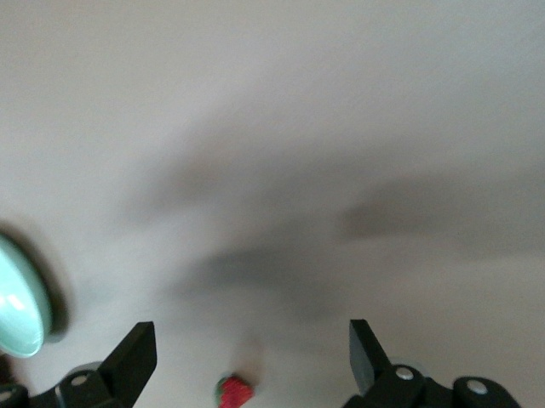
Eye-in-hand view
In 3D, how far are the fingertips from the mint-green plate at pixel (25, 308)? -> ~17.4 inches
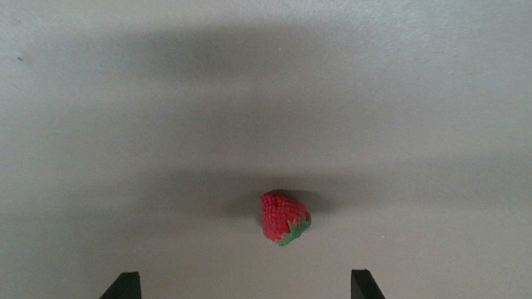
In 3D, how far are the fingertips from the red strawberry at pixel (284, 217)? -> ~3.4 inches
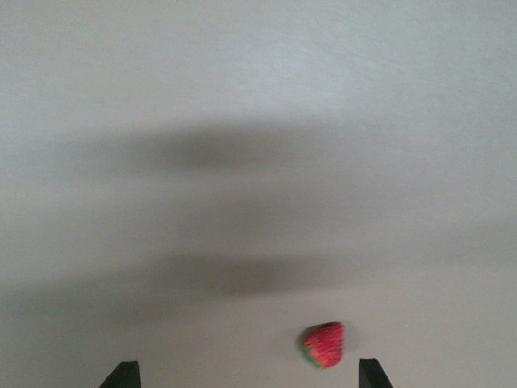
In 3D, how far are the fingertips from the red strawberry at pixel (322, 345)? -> ~5.9 inches
